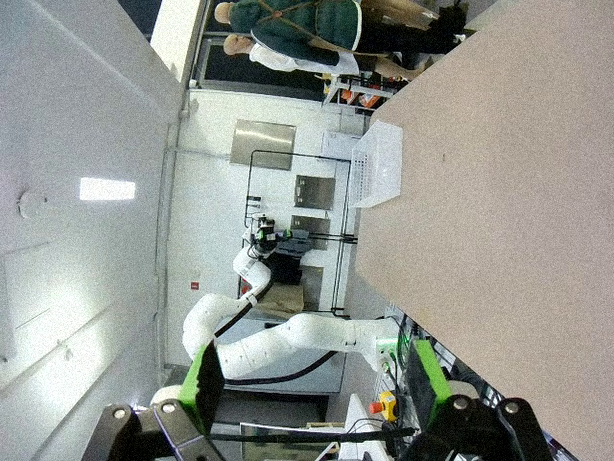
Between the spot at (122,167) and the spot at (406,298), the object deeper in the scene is the spot at (122,167).
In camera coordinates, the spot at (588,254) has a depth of 0.300 m.
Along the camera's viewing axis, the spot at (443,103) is 0.667 m out.
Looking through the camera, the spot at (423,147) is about 0.766 m away.
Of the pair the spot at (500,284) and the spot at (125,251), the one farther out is the spot at (125,251).
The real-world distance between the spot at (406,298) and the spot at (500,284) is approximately 0.355 m.
